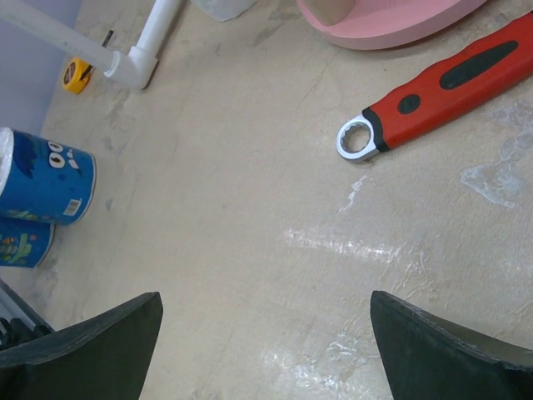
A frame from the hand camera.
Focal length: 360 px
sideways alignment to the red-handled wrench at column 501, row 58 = 131 mm to the right
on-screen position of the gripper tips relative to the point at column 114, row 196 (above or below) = below
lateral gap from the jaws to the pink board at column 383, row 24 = 78 mm to the right
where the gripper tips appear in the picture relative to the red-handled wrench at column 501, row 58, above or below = below
